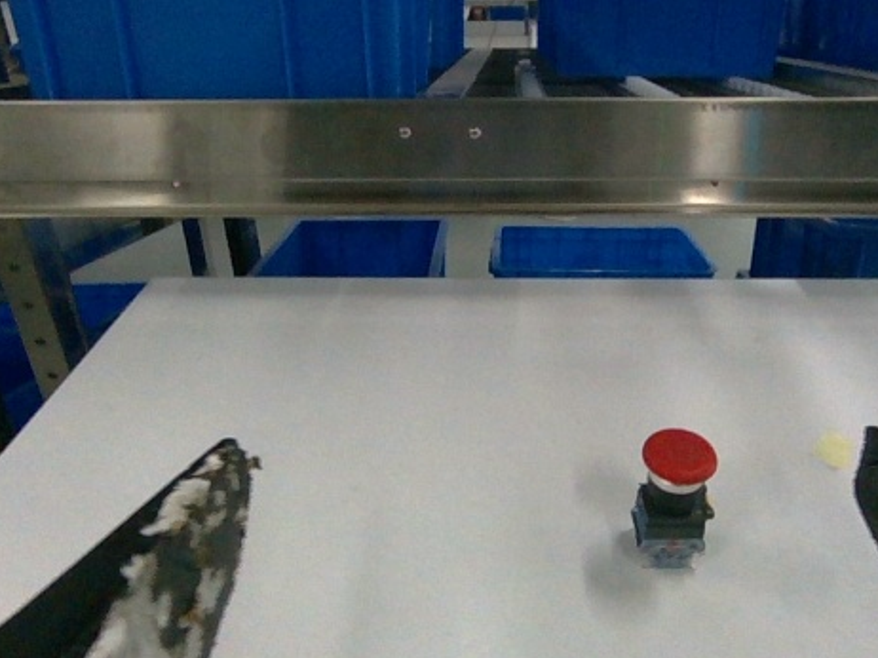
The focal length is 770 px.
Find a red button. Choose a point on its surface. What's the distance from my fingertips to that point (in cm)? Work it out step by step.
Where the fingertips would meet: pixel (561, 459), depth ≈ 10.0 cm
Red button: pixel (677, 457), depth ≈ 39.0 cm
Ahead = object depth − fingertip depth = 39.0 − 10.0 = 29.0 cm
Right of the fingertips ≈ 8.4 cm
Down from the fingertips ≈ 6.5 cm
Straight-line distance = √(ahead² + right² + down²) = √(29.0² + 8.4² + 6.5²) = 30.9 cm
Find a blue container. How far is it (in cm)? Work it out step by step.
Location: (664, 14)
Opposite edges: (540, 13), (782, 13)
Size in pixels = 782 − 540 = 242 px
Physical size ≈ 32.8 cm
Depth = focal length × physical size / size in pixels = 770 × 32.8 / 242 = 104.4 cm
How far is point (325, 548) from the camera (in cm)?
43.1
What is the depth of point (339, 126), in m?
0.617
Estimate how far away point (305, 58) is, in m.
0.614
